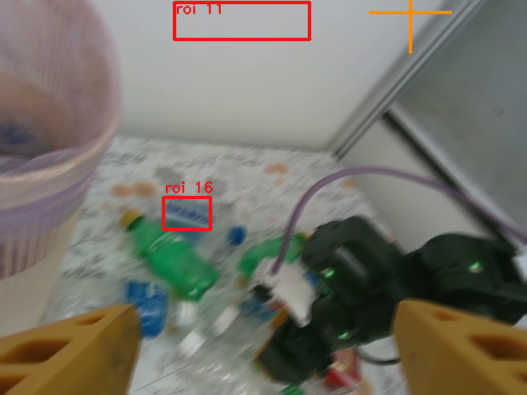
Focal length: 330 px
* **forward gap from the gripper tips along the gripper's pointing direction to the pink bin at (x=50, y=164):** 6.7 cm
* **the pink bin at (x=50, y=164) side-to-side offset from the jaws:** left by 9.7 cm
